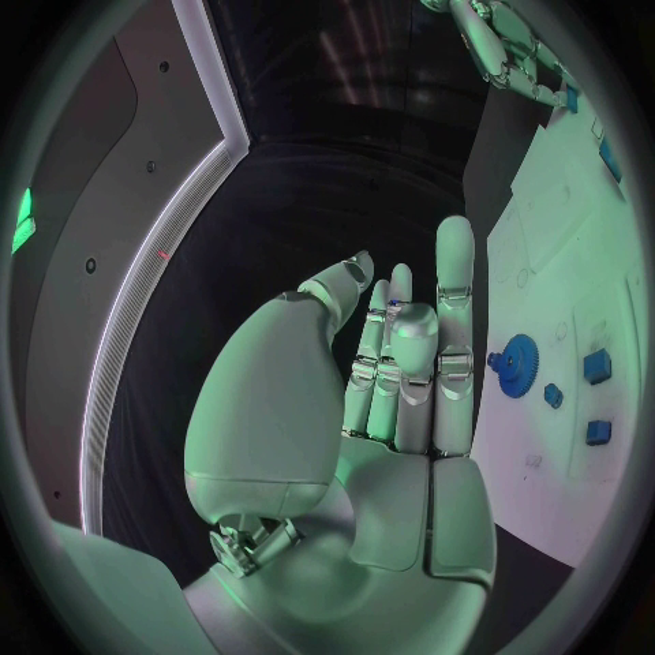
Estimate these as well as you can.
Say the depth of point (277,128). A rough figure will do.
roughly 112 centimeters
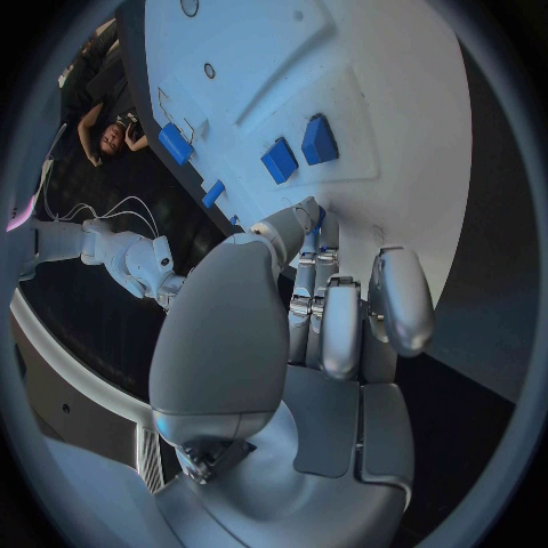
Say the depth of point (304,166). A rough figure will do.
roughly 10 centimeters
